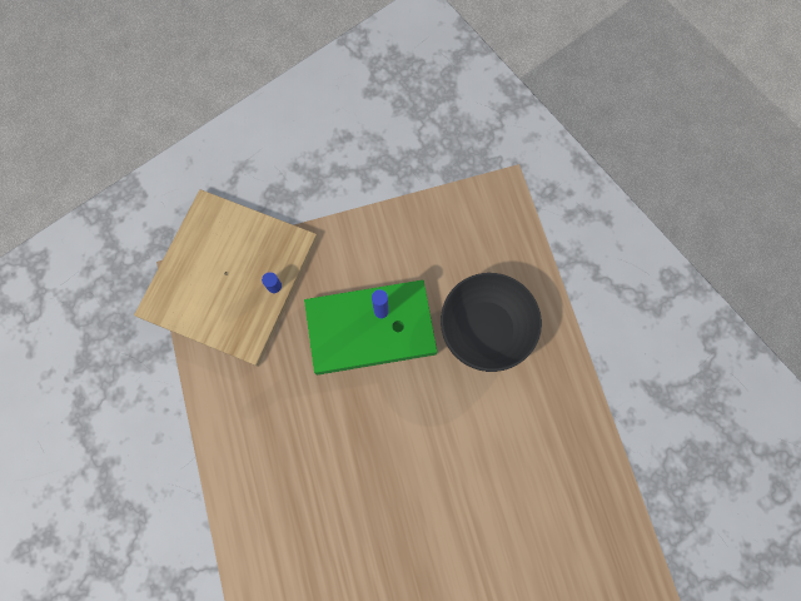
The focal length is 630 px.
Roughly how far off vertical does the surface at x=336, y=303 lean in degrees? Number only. 90
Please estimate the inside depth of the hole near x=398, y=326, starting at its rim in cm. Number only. 1.5
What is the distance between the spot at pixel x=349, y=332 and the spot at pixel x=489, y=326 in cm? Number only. 14.2
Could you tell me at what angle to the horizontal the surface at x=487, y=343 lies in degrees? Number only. 0
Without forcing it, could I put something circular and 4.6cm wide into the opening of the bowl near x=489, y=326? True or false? True.
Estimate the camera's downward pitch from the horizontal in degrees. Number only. 75
